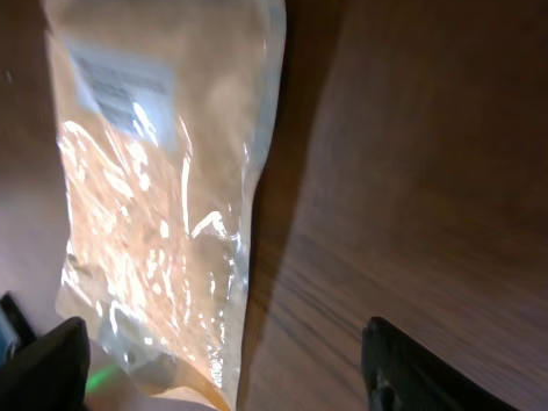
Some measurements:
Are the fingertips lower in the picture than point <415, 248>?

yes

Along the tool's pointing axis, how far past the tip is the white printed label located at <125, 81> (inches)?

4.1 inches

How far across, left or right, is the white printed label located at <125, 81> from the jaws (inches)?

1.7 inches to the left

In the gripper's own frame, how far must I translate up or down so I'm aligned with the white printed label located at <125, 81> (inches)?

1.9 inches up

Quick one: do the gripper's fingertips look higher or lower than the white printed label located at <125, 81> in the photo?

lower

